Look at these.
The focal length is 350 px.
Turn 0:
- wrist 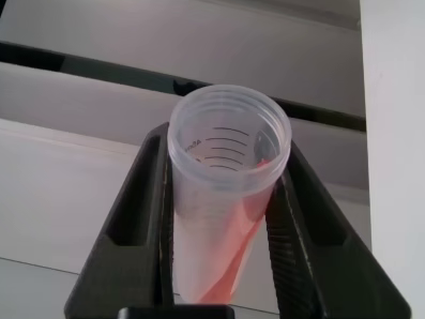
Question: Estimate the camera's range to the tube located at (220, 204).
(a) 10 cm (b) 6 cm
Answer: a

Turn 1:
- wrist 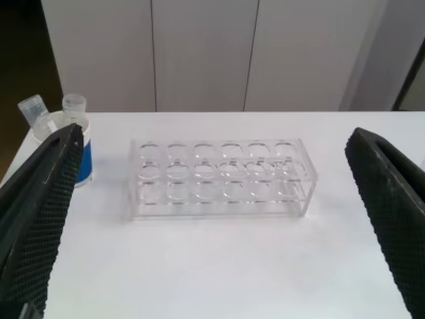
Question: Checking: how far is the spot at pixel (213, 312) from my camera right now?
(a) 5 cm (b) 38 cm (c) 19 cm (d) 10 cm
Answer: b

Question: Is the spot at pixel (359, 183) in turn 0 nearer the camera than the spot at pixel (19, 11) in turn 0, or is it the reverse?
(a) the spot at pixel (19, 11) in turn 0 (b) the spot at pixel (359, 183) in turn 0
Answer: b

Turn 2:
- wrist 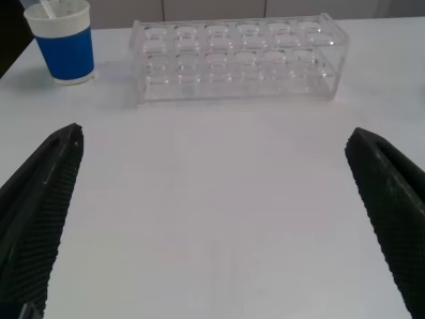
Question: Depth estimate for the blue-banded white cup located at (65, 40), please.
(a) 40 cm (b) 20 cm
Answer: a

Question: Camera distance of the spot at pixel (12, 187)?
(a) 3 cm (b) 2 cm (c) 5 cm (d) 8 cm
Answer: d

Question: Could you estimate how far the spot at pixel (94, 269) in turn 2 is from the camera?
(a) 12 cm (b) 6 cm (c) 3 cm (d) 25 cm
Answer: d

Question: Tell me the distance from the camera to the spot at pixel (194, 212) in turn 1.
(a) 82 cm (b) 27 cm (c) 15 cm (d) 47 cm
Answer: d

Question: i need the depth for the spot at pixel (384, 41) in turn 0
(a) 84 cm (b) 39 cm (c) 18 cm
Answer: b

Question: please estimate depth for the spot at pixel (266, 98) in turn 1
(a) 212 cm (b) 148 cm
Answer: b

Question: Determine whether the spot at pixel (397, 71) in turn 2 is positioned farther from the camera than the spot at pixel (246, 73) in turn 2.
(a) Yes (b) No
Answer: a

